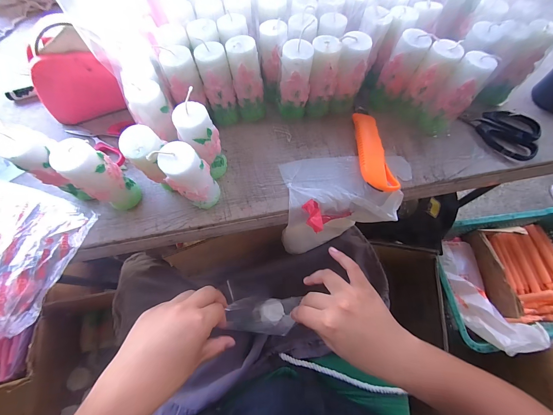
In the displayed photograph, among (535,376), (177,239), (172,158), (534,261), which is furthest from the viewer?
(534,261)

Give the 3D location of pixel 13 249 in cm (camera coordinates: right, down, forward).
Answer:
(-30.8, 4.9, 30.1)

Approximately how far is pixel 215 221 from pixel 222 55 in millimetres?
206

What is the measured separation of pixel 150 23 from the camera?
13.56 inches

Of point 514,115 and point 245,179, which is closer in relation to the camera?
point 245,179

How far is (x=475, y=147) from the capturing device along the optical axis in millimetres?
385

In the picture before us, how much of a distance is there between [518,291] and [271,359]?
95.3 centimetres

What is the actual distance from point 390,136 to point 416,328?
0.65m

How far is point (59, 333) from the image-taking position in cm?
70.7

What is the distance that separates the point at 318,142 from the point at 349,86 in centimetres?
8.6

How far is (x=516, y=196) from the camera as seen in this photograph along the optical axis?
3.771 feet

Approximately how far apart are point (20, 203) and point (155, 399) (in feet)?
0.99

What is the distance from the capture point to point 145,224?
1.110 feet

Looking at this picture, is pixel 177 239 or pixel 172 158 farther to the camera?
pixel 177 239

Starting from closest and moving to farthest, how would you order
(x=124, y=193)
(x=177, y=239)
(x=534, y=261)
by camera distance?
(x=124, y=193) → (x=177, y=239) → (x=534, y=261)

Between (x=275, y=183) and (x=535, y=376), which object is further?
(x=535, y=376)

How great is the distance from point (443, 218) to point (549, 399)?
51.9 cm

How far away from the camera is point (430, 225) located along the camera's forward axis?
71.5 cm

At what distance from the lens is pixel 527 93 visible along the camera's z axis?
427mm

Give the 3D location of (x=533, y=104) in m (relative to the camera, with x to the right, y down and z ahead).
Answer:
(0.411, -0.165, 0.411)

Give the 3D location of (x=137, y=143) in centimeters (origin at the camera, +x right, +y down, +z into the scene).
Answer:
(-13.7, -6.3, 25.4)

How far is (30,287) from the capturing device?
287 millimetres

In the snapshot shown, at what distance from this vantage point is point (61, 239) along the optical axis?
12.04 inches
